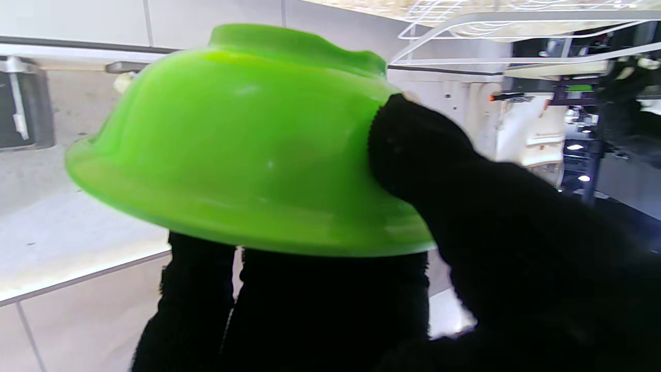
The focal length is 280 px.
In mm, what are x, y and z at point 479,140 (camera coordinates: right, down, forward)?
(578, -160, 1011)

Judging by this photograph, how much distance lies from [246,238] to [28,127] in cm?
42.0

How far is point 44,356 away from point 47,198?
28.0cm

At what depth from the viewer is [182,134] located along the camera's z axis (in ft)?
0.311

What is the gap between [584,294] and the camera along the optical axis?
48 mm

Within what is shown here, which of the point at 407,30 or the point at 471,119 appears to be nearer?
the point at 407,30

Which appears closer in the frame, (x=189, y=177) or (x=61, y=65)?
(x=189, y=177)

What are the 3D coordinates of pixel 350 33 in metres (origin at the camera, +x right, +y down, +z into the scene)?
(0.066, -0.311, 0.579)

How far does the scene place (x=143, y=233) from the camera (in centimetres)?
45.6

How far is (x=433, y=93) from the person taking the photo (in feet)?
2.641

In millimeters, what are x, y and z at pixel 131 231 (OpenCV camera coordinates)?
(-295, 74, 443)

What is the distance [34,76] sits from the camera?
1.059 feet

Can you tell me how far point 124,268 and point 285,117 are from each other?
1.647 feet

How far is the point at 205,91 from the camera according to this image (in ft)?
0.320

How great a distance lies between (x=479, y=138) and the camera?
3.313 ft

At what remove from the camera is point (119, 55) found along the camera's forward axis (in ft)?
1.196

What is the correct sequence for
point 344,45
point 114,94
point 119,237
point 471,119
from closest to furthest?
point 114,94, point 119,237, point 344,45, point 471,119

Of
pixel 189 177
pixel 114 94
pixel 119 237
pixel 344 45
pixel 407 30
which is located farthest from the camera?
pixel 407 30

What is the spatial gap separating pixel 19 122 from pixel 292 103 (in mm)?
414

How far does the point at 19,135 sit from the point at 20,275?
200 millimetres

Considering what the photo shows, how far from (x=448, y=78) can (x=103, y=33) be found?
820 millimetres

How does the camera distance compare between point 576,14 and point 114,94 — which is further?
point 114,94

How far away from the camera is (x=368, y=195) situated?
3.76 inches
